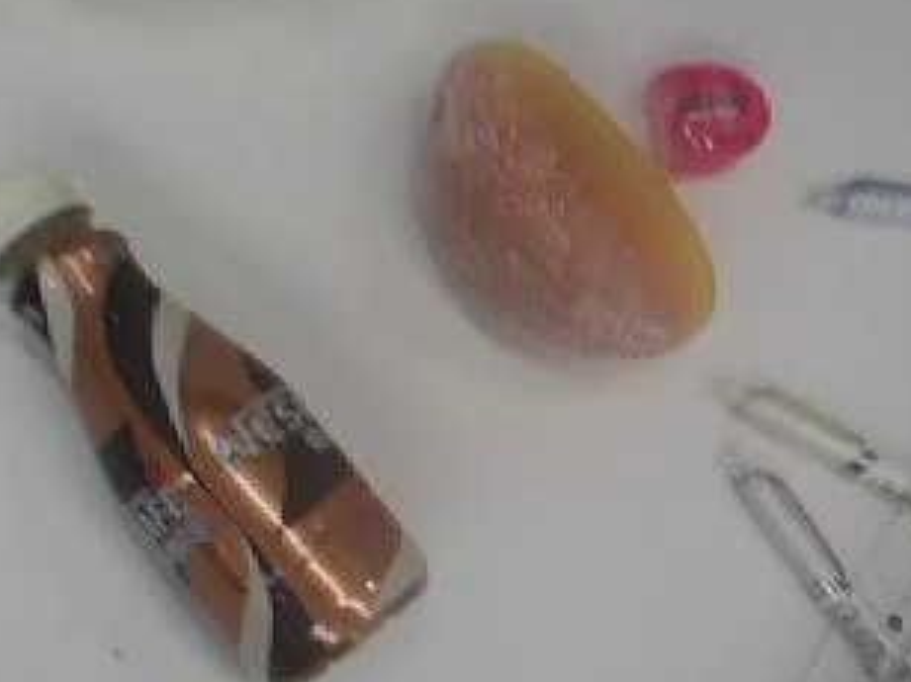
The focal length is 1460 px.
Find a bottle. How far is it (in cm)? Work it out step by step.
Location: (209, 461)
Edges: (1, 191), (358, 646)
Span in the image = √((358 - 1)² + (646 - 191)²) = 578 px
Actual span ≈ 15.9 cm
Distance = focal length · actual span / span in the image = 1460 · 15.9 / 578 = 40.2 cm
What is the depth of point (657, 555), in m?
0.47
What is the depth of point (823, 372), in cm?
50.9
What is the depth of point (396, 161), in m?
0.48
